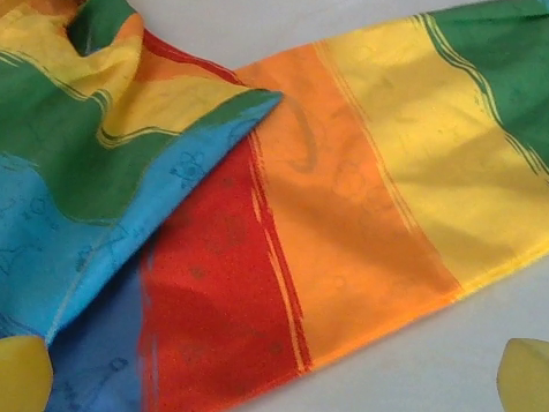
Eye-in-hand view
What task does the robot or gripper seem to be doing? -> Handling or folding a striped cloth
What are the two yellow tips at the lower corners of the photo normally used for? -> Gripping and picking things up
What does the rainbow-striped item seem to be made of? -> Fabric
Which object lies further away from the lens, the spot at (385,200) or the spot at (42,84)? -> The spot at (42,84)
